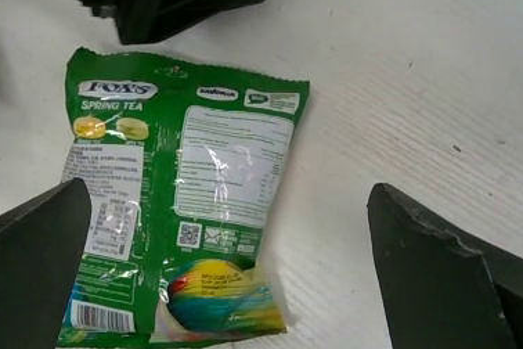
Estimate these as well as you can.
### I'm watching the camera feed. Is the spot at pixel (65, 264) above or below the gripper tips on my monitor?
below

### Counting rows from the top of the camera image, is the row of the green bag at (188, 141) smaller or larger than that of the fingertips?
smaller

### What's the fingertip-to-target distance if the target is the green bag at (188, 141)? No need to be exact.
~13 centimetres

